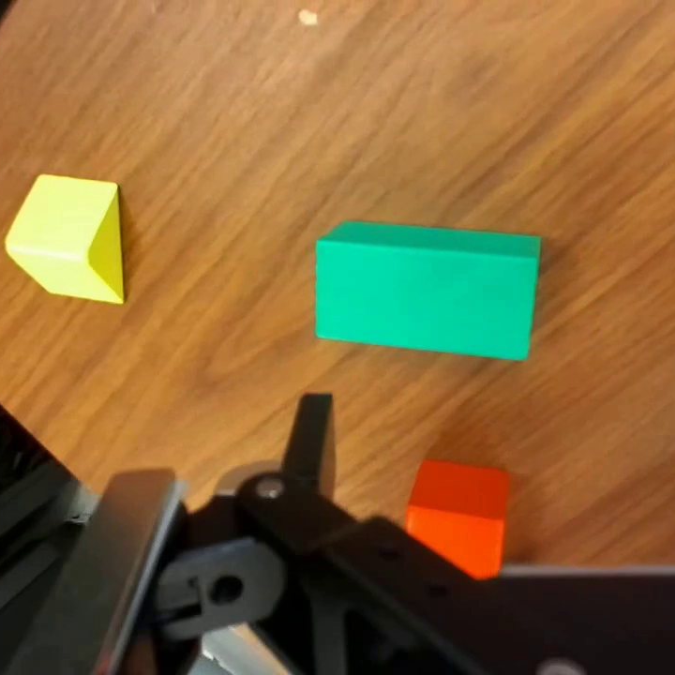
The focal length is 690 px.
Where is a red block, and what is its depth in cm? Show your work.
Location: (459, 515)
Opposite edges: (405, 511), (505, 526)
Apparent size = √((505 − 405)² + (526 − 511)²) = 101 px
True size ≈ 3.1 cm
Depth = focal length × true size / apparent size = 690 × 3.1 / 101 = 21.2 cm
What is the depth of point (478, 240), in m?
0.205
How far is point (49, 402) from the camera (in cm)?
27.4
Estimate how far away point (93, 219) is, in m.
0.229
